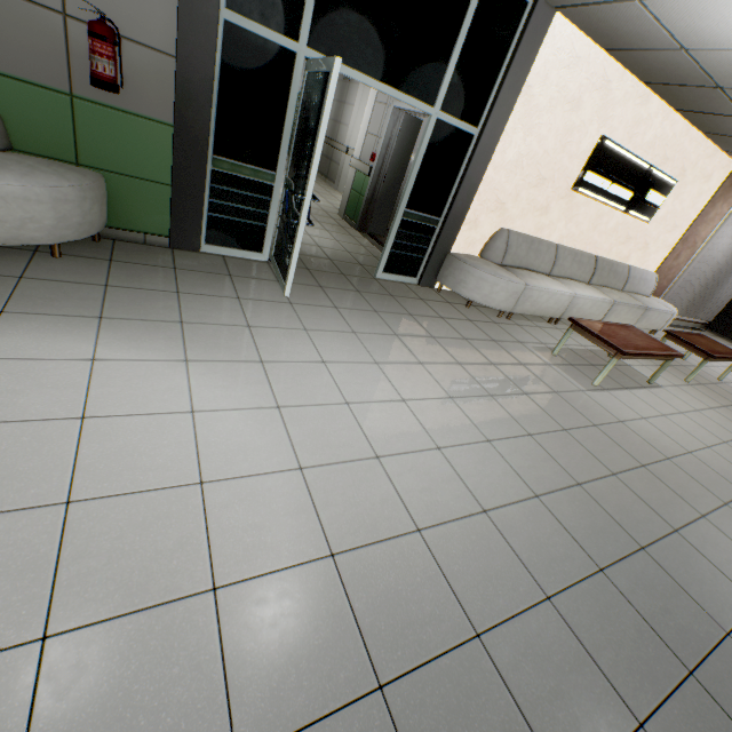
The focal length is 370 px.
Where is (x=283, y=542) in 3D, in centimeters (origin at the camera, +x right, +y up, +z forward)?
(-37, -79, 164)

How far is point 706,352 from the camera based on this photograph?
5.52m

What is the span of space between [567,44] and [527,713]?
6069mm

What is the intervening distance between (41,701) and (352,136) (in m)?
11.4

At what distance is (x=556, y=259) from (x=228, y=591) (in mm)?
6491

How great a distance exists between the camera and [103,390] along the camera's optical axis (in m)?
2.02

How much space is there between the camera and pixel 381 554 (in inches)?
68.7

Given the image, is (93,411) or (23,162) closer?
(93,411)

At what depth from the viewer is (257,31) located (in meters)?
3.14

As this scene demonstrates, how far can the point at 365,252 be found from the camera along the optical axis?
6102 mm

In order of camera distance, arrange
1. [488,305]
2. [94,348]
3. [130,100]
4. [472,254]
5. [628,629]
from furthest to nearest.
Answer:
[472,254] → [488,305] → [130,100] → [94,348] → [628,629]

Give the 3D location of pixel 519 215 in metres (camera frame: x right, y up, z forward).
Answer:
(2.32, 2.26, 5.51)

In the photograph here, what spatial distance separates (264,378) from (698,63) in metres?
5.62

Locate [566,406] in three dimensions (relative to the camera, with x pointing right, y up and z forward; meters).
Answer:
(2.03, -0.41, 3.69)

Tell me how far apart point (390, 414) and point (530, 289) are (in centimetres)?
364

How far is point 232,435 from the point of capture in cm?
205

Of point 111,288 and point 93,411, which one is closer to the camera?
point 93,411

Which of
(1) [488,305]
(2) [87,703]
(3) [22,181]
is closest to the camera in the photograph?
(2) [87,703]

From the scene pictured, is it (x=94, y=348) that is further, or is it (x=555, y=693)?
(x=94, y=348)

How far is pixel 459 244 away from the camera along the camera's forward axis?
5.36 meters

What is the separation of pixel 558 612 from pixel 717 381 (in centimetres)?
704

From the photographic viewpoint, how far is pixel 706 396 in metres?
5.48

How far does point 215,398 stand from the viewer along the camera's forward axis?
2244 mm
